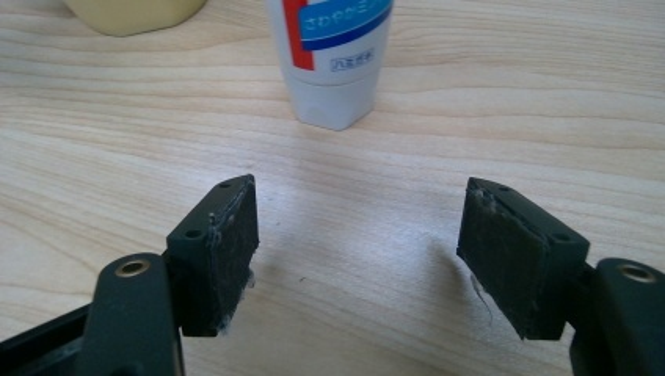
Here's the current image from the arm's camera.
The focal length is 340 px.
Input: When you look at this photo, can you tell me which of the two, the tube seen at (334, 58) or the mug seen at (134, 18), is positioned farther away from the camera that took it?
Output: The mug
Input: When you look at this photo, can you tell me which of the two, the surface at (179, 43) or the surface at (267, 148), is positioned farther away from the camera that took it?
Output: The surface at (179, 43)
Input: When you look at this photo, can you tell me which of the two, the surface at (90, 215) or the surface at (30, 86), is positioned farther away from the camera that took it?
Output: The surface at (30, 86)
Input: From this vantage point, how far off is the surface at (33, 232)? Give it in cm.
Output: Approx. 12.0 cm
